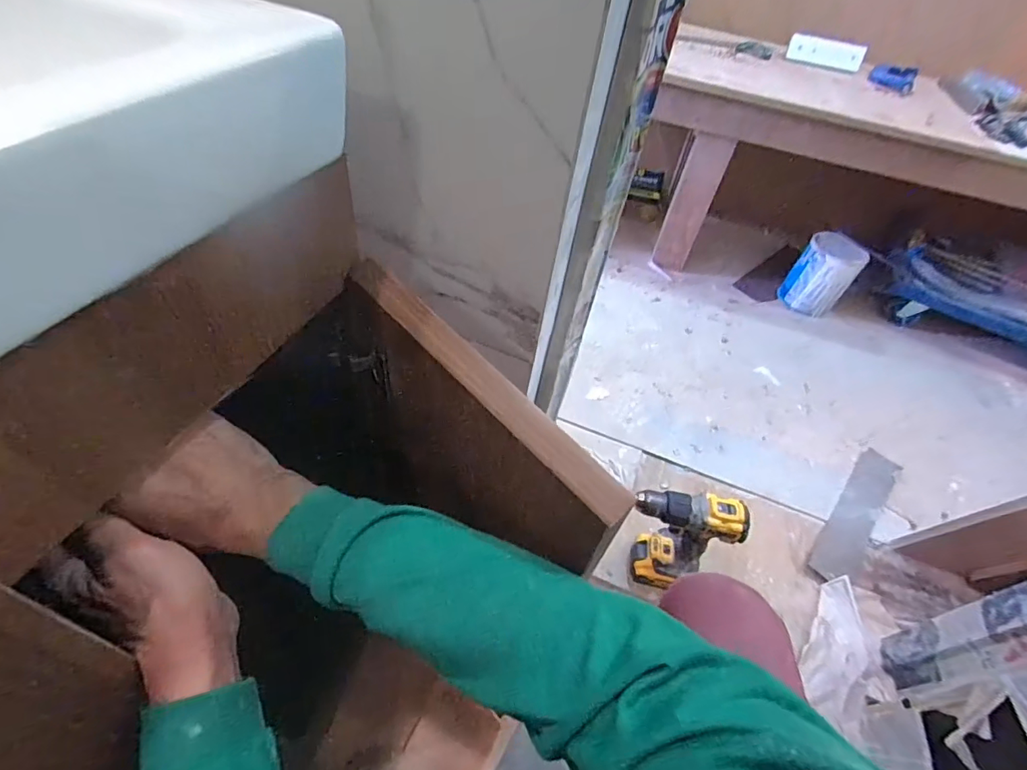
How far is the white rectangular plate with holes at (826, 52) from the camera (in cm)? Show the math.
Opposite edges: (787, 45), (863, 61)
Real size ≈ 21.5 cm
Size in pixels = √((863 − 787)² + (61 − 45)²) = 78 px
Focal length ≈ 490 px
Depth = focal length × real size ÷ size in pixels = 490 × 21.5 ÷ 78 = 135.1 cm
